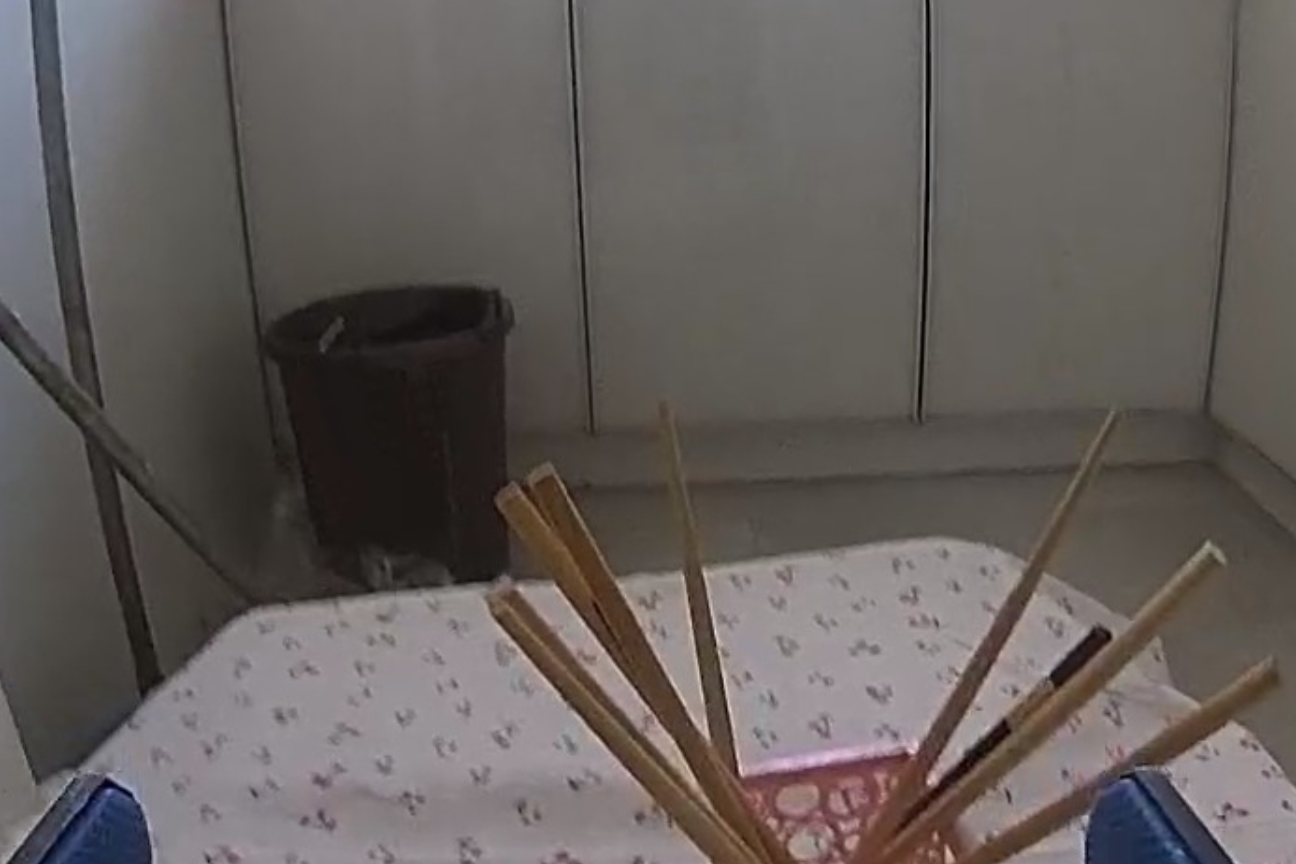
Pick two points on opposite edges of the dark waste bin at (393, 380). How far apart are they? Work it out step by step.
Physical span ≈ 21.2 cm
Opposite edges: (294, 434), (504, 434)
Apparent span = 504 − 294 = 210 px
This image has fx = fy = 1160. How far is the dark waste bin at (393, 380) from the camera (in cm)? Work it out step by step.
Depth = focal length × physical span / apparent span = 1160 × 21.2 / 210 = 117.1 cm
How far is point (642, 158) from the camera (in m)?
1.275
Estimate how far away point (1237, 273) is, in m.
1.284
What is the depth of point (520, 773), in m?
0.519
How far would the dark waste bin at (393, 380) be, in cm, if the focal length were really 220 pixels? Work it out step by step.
Depth = focal length × physical span / apparent span = 220 × 21.2 / 210 = 22.2 cm
